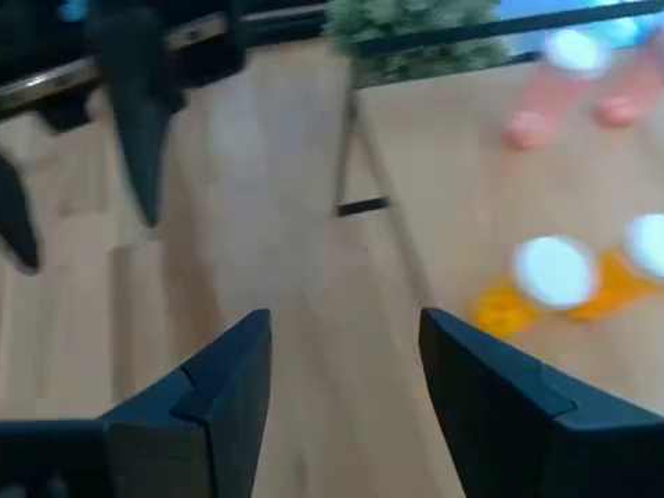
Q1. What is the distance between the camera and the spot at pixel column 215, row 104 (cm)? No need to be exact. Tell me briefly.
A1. 45cm from the camera.

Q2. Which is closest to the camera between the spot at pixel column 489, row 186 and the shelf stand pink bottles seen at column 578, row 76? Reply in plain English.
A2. Closer: the shelf stand pink bottles seen at column 578, row 76

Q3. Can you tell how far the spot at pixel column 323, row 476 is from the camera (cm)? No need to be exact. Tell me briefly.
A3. 31cm from the camera.

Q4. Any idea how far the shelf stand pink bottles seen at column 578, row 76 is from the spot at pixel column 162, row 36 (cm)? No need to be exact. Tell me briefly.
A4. About 19cm apart.

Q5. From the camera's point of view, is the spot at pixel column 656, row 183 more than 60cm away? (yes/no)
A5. no

